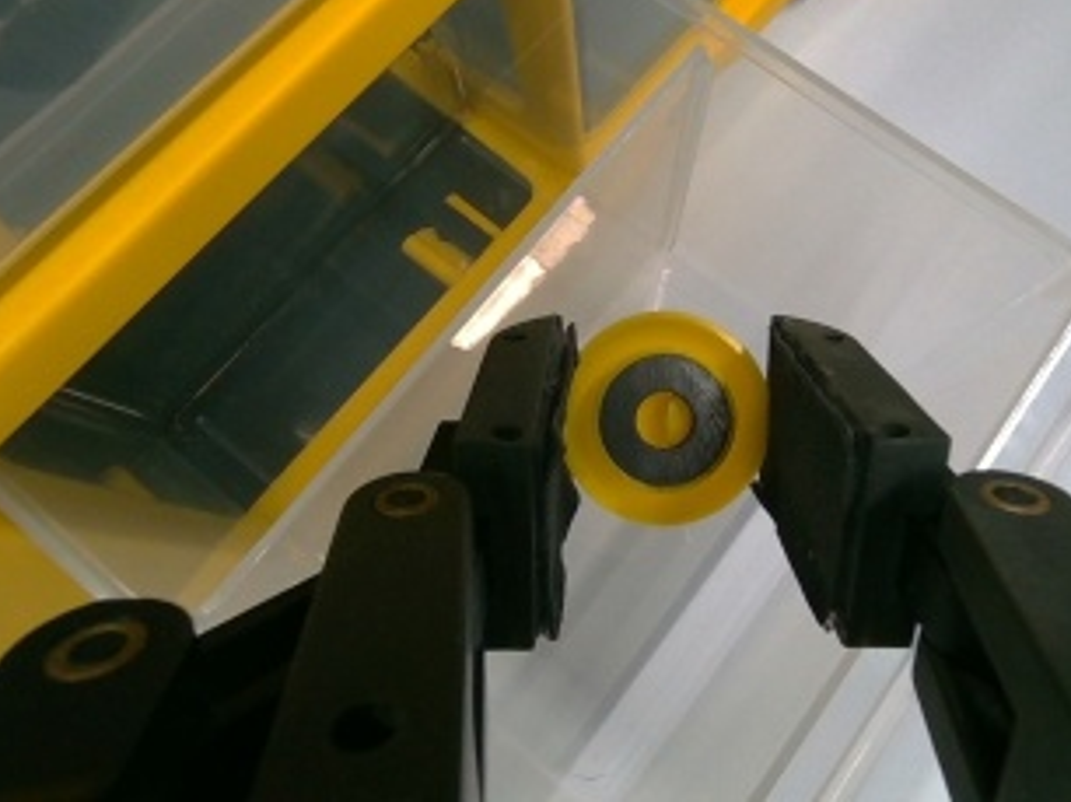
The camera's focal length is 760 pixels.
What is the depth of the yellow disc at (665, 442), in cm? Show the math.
True size ≈ 2.6 cm
Opposite edges: (665, 313), (665, 523)
Size in pixels = 523 - 313 = 210 px
Distance = focal length × true size / size in pixels = 760 × 2.6 / 210 = 9.4 cm
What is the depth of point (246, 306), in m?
0.20
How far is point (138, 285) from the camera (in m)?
0.10
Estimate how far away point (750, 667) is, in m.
0.19
